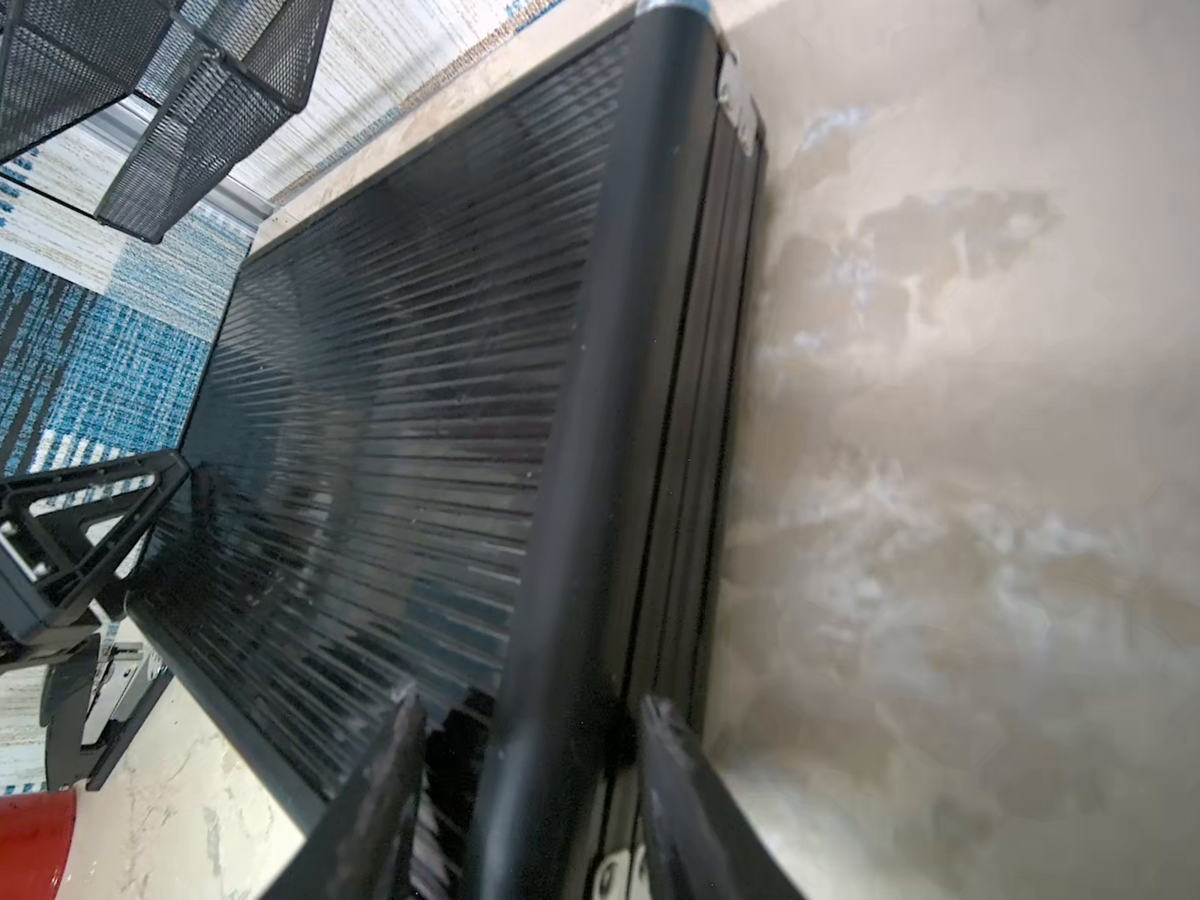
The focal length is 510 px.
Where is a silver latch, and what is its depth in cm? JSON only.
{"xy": [736, 101], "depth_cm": 14.3}
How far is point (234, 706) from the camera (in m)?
0.175
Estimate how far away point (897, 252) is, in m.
0.133
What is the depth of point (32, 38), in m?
0.410
